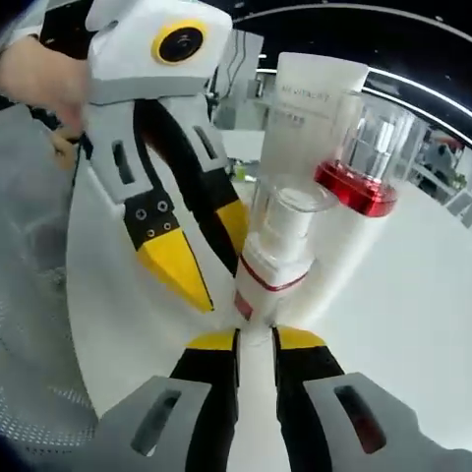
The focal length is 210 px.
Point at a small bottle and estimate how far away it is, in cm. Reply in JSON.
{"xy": [276, 256], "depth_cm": 8.6}
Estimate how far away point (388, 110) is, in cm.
6.2
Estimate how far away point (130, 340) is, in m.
0.12
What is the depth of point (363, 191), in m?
0.08
